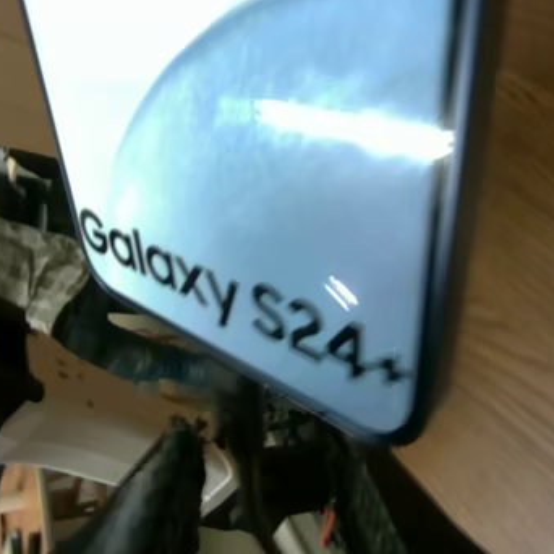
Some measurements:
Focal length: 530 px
In the eye-in-hand camera, the up/down gap between the gripper's aim and the phone seen at (268,94) is 6 cm up.
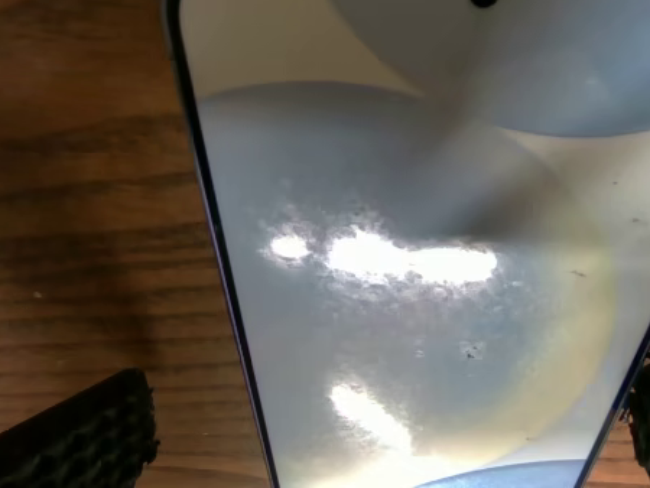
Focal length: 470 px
In the eye-in-hand camera, the up/down gap between the gripper's aim and the phone seen at (473,126) is 6 cm up.
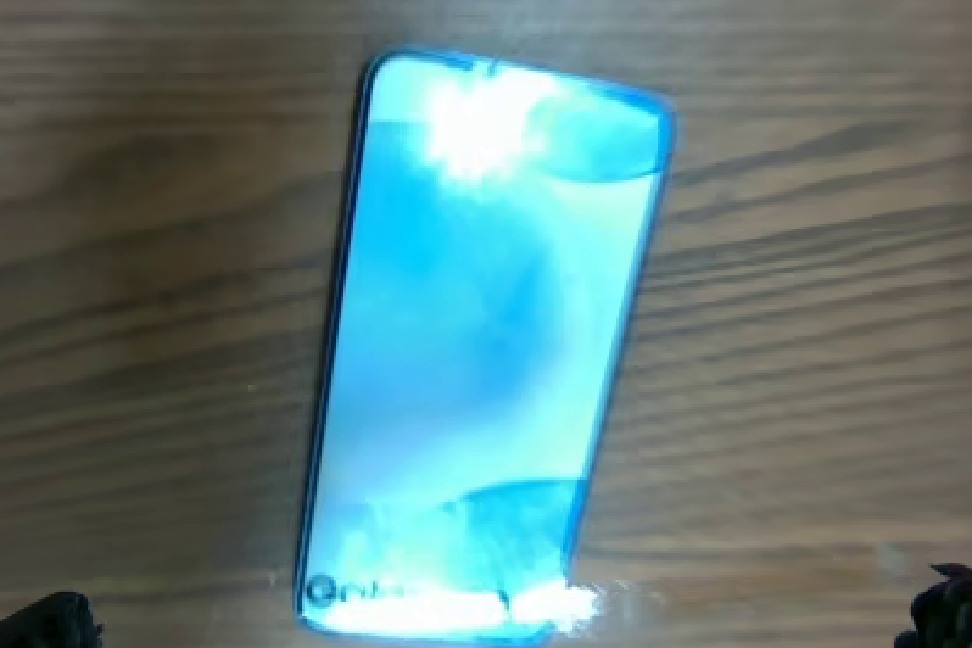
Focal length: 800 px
In the eye-in-hand camera, the up/down gap between the gripper's aim and the phone seen at (512,152) is 3 cm up.
